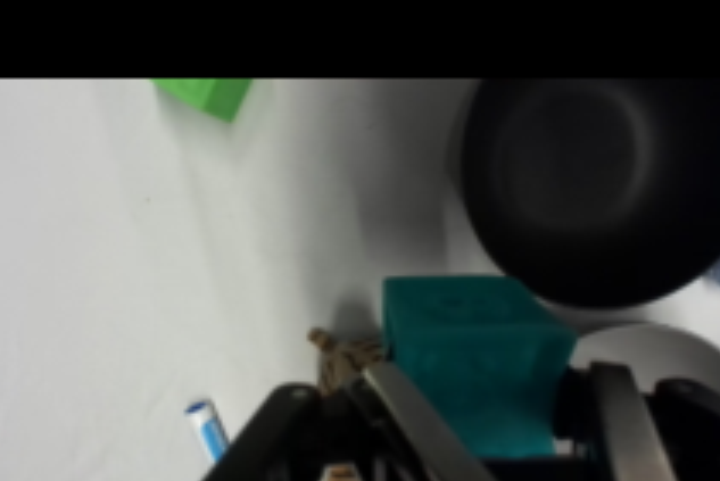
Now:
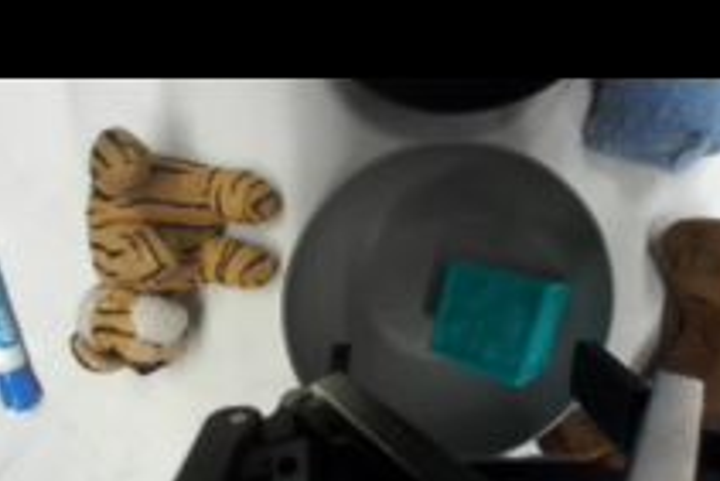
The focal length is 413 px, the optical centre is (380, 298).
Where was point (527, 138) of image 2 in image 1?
hidden
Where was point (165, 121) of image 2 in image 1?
[349, 306]
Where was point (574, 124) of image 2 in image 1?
hidden
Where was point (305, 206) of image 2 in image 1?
hidden
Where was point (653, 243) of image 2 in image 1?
out of view
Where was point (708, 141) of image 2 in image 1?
out of view
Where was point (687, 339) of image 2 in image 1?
out of view
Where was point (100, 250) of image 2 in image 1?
hidden
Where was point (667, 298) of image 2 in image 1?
out of view
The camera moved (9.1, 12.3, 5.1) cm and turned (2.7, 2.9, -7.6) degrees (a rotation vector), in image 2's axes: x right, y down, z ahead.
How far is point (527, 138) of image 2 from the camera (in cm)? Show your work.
In image 1: hidden, so can't triangulate
Estimated depth ≈ 25.9 cm
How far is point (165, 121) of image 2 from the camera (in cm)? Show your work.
In image 1: (349, 306)
Lens distortion: small
Corrected for the turn = (349, 306) rotated by (-2.7, -2.9, 7.6) degrees = (326, 320)
Disparity in y = 320 − 121 = 199 px
Pixels from centre = 320 − 298 = 22 px
Depth = (focal length × move down − pixels from centre × move ahead) ÷ disparity = (413 × 12.3 − 22 × 5.1) ÷ 199 = (5079.9 − 112.2) ÷ 199 = 4967.7 ÷ 199 = 25.0 cm
